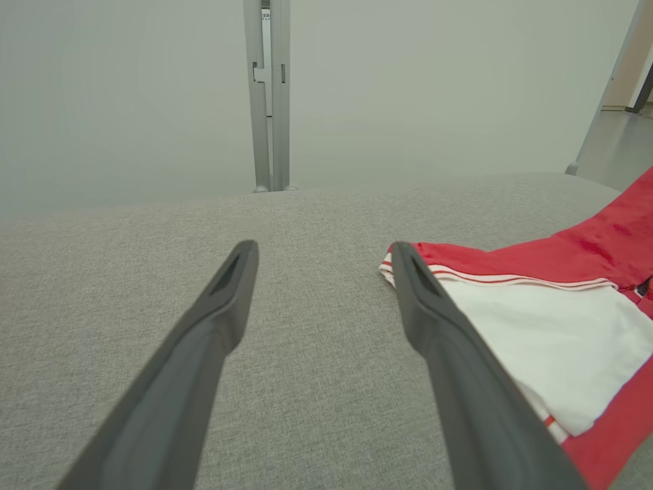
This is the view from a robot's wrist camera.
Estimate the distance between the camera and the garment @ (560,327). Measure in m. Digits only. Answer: 0.252
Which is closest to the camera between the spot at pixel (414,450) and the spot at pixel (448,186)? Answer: spot at pixel (414,450)
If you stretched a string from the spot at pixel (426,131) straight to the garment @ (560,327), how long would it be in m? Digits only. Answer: 0.679
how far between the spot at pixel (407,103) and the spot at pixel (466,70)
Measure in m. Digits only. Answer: 0.163
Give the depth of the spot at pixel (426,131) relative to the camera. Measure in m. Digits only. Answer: 0.831
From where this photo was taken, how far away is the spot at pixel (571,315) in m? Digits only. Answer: 0.262
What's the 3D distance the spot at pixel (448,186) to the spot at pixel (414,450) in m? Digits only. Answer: 0.407
